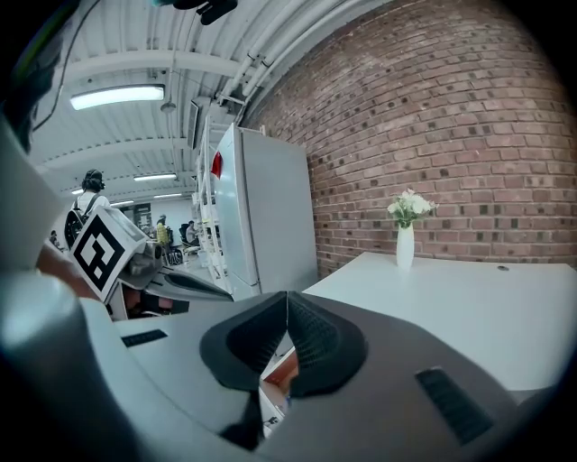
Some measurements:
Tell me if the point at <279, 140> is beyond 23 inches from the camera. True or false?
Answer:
true
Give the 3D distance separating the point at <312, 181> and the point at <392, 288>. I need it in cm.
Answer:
88.2
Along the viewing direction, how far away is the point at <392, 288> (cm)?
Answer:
38.2
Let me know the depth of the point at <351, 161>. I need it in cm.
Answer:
76.3
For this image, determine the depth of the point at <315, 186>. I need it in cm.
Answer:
101.9
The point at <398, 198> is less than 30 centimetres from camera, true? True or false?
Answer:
false
